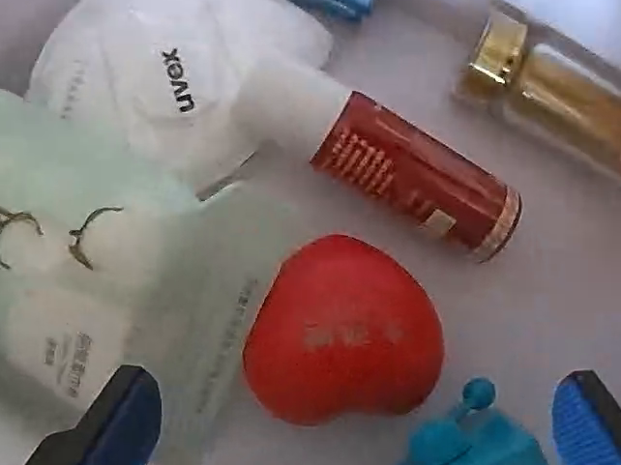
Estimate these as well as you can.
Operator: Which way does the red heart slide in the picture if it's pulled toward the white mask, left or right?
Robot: left
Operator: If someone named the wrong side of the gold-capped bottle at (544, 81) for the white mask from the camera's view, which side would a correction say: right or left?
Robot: left
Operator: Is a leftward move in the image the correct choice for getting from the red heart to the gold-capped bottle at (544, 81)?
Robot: no
